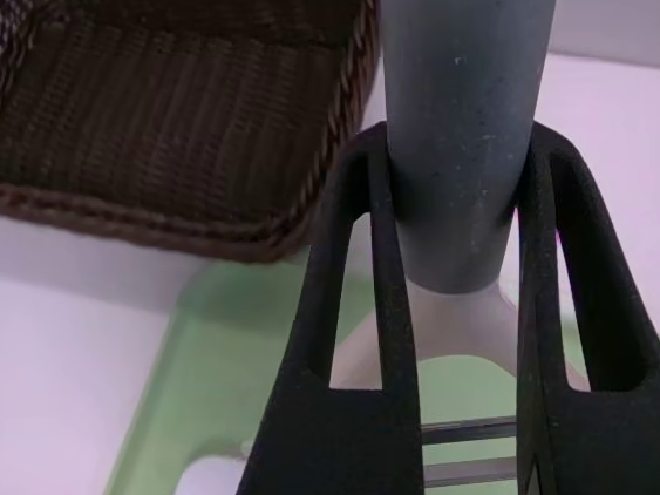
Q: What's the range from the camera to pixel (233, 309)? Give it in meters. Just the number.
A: 0.424
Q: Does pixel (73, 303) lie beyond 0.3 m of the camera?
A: Yes.
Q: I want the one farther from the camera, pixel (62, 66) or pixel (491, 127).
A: pixel (62, 66)
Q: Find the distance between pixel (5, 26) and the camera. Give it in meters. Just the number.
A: 0.489
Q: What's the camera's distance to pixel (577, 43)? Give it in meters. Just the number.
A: 0.433
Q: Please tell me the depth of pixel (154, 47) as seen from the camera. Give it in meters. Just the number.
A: 0.488
